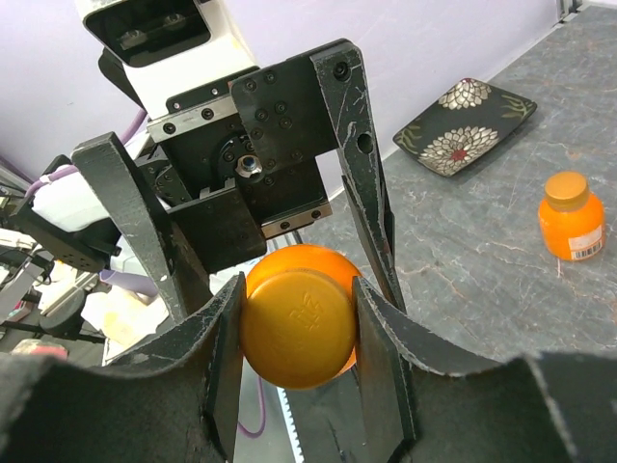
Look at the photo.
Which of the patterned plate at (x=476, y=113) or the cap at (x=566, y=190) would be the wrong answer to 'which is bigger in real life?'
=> the cap
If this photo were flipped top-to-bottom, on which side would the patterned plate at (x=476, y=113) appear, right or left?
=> right
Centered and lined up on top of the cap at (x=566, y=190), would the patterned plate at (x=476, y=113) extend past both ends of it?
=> yes
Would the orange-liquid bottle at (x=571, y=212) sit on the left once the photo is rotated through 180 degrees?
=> yes
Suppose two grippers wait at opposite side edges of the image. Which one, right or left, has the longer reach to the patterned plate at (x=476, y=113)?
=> left
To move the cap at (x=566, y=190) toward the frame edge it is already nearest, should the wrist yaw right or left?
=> left
